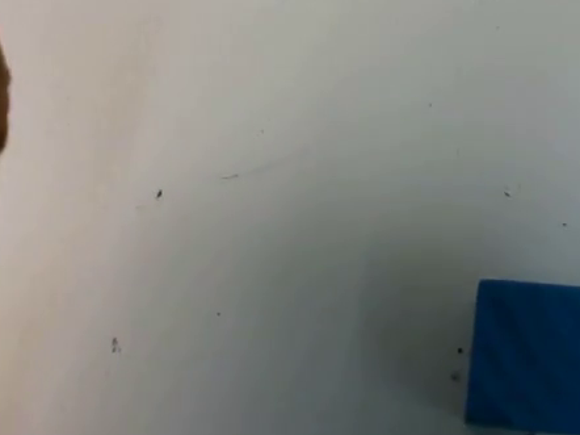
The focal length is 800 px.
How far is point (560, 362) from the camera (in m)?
0.25
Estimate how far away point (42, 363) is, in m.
0.31
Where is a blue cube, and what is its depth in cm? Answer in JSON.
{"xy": [547, 339], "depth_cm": 25.2}
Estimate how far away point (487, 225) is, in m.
0.31
